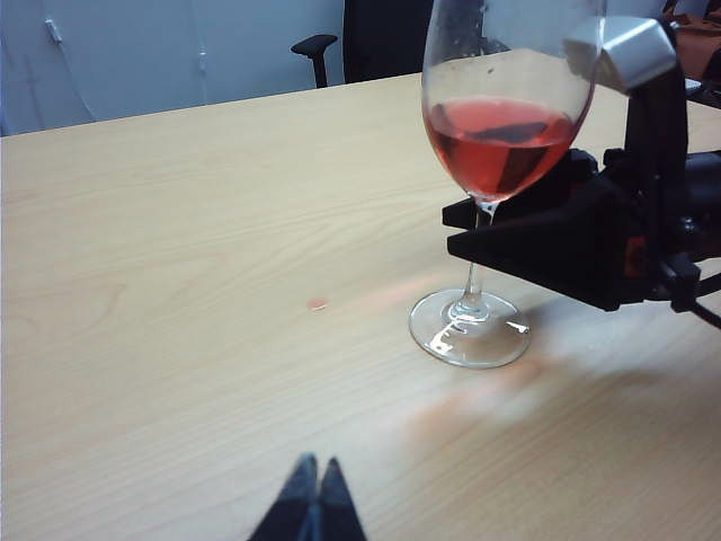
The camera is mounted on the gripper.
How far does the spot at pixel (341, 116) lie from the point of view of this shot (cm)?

65.0

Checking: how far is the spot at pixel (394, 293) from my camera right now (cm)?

35.1

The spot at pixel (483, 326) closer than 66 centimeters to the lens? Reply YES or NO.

YES

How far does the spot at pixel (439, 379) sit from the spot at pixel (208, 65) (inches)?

67.8

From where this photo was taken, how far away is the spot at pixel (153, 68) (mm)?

1646

